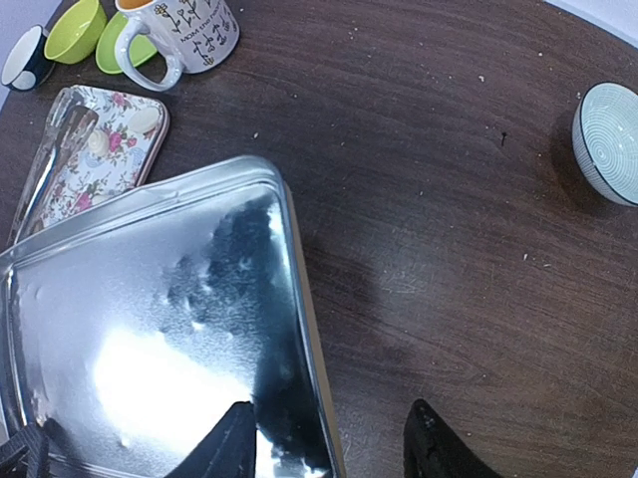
Where along the depth axis is the worktop at pixel (x=430, y=200), counting from the camera?
Around 27.4cm
What is the range offset of the surface at (x=300, y=193) behind the surface at (x=121, y=324)?
Around 18.4cm
Depth of the steel tray at pixel (x=129, y=329) from the viewer?
Around 10.6cm
Report the depth value at the surface at (x=75, y=160).
Around 33.5cm
Camera distance of the surface at (x=582, y=271)?
Around 24.4cm
Please tell me the depth of the surface at (x=234, y=62) as seen from the camera.
Around 32.2cm
